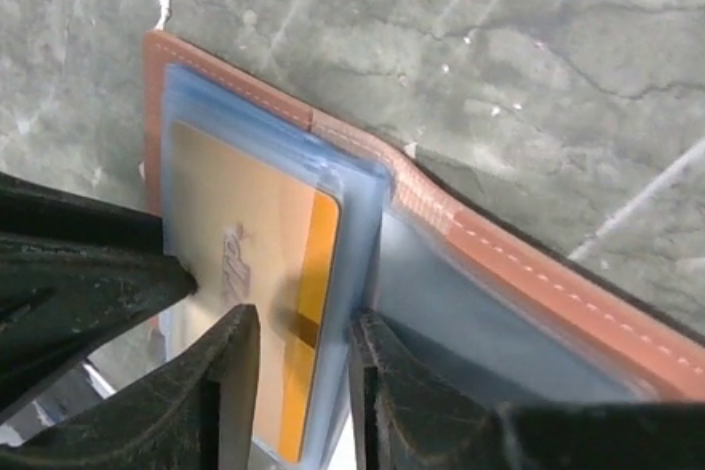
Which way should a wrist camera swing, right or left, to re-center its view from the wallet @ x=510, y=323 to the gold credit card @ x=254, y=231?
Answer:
left
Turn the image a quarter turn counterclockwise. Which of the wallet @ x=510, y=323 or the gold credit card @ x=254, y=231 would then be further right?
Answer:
the wallet
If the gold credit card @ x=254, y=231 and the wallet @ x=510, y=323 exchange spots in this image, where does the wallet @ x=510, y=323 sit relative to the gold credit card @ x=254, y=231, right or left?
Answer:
left
